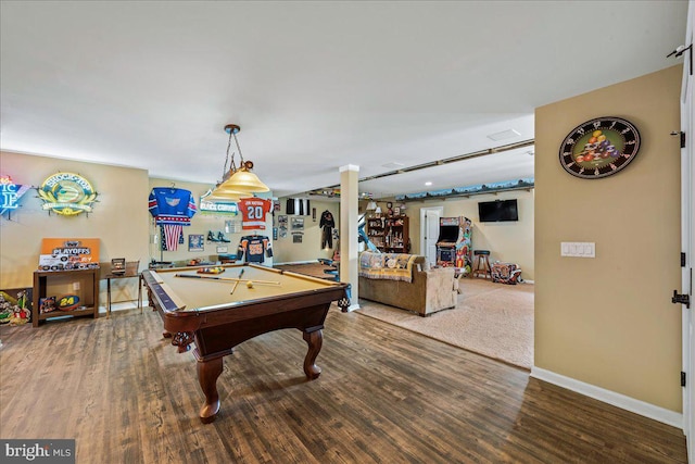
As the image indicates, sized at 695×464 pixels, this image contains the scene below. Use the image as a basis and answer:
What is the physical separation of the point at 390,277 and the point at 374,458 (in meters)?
3.34

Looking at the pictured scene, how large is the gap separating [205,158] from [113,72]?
8.17 ft

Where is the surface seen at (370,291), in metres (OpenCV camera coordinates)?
(0.44, 1.14, 5.43)

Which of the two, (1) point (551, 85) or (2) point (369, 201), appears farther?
(2) point (369, 201)

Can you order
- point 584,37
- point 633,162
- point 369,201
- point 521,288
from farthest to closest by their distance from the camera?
1. point 369,201
2. point 521,288
3. point 633,162
4. point 584,37

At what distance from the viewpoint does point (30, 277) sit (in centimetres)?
424

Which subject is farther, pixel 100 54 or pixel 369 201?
pixel 369 201

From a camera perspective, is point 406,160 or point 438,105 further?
point 406,160

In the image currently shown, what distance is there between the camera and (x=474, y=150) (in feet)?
13.7

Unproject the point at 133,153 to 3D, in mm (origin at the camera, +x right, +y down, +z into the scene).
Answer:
(-3131, -1141, 4164)

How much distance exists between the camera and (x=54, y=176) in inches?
170

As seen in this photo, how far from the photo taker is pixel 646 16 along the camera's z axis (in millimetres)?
1557

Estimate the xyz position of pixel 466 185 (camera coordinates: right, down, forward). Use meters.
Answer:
(3.20, -1.26, 7.67)

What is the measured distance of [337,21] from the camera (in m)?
1.60

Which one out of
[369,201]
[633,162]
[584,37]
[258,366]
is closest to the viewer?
[584,37]

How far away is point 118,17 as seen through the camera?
155cm

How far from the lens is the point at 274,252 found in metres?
10.1

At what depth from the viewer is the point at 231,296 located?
238cm

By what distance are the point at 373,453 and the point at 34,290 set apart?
16.7 ft

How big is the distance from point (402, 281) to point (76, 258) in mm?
5153

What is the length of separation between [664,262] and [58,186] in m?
7.10

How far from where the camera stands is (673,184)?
79.1 inches

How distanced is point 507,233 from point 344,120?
662 centimetres
